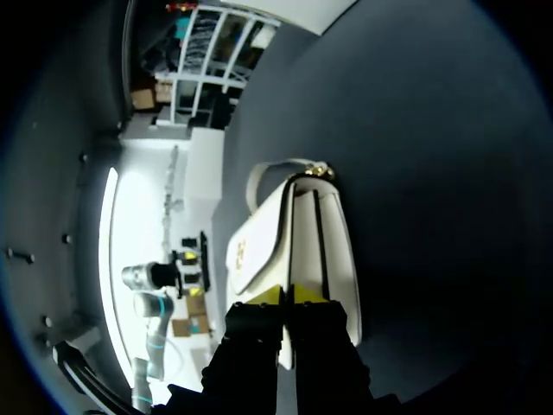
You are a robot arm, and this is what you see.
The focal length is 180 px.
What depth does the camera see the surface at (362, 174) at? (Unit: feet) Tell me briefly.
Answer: Looks like 0.4 feet.
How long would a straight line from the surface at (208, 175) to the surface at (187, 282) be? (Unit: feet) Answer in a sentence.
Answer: They're about 6.9 feet apart.
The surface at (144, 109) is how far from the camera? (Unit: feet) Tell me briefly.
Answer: Close to 7.6 feet.
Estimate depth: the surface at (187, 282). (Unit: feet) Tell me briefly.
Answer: Approximately 6.9 feet.
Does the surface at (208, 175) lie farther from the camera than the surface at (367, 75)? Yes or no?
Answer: yes
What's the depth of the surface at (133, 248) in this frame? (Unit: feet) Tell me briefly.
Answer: Depth: 7.0 feet.
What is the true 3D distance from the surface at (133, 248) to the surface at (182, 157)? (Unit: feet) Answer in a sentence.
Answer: My estimate is 5.6 feet.
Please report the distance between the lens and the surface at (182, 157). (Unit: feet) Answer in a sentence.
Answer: The surface at (182, 157) sits about 8.7 feet away.
